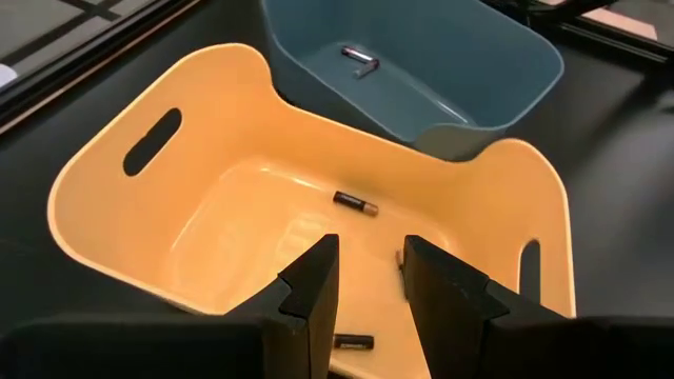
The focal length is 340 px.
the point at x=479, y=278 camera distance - 7.4 cm
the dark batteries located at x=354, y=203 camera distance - 33.3 cm
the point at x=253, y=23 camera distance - 49.1 cm
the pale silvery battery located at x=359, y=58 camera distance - 46.7 cm
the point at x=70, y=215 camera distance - 18.9 cm
